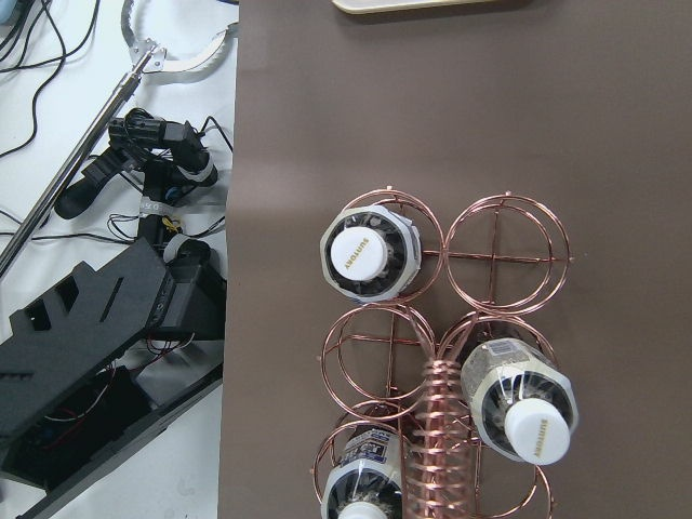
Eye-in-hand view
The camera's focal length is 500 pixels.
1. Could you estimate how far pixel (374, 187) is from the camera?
Approx. 49.2 cm.
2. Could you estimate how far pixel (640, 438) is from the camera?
Approx. 44.6 cm.
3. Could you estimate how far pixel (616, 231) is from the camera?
Approx. 45.1 cm.
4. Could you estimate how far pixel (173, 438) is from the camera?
Approx. 63.7 cm.
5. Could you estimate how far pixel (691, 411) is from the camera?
Approx. 43.8 cm.
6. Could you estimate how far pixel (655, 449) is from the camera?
Approx. 44.3 cm.
